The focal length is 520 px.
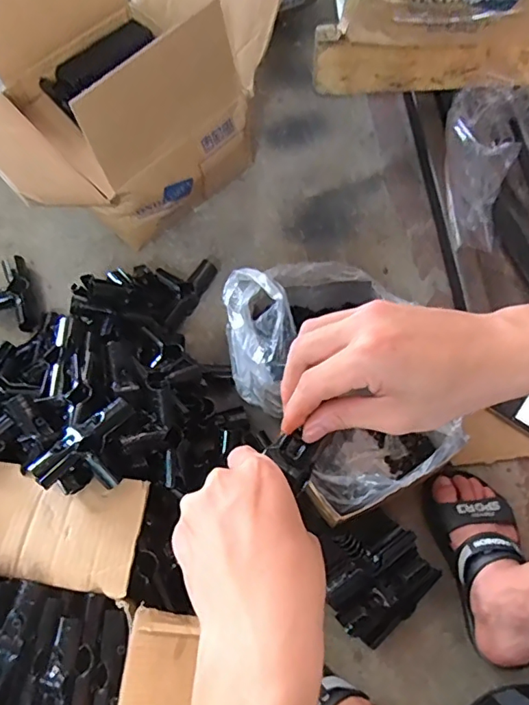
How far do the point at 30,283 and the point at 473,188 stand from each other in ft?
2.448

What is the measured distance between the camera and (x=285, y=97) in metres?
1.097

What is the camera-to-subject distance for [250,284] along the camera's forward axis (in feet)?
2.391

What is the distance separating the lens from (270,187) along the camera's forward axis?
3.188 feet

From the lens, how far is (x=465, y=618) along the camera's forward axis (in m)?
0.636

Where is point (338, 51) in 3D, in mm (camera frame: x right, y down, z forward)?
(117, -471, 911)

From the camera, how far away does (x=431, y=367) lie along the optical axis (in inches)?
11.47

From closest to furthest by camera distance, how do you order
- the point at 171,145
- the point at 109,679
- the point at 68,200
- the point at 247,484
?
the point at 247,484
the point at 109,679
the point at 68,200
the point at 171,145

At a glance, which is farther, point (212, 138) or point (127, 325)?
point (212, 138)

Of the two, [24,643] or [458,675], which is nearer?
[24,643]

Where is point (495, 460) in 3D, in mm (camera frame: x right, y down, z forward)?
(334, 161, 744)

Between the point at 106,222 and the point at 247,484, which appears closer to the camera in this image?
the point at 247,484

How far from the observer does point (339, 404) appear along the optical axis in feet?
1.061

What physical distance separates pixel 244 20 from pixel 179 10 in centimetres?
13.7

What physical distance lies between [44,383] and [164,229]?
39.4 centimetres

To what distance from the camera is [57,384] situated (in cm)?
65.3

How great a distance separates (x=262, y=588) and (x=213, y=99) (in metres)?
0.799

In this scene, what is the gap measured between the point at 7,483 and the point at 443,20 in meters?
0.889

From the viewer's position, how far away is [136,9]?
990mm

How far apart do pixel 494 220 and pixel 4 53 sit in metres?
0.847

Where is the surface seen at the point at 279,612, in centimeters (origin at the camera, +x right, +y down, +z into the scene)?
(0.7, 12.3, 22.7)

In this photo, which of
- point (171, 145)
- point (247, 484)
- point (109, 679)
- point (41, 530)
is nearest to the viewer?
point (247, 484)

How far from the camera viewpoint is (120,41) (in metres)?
1.011
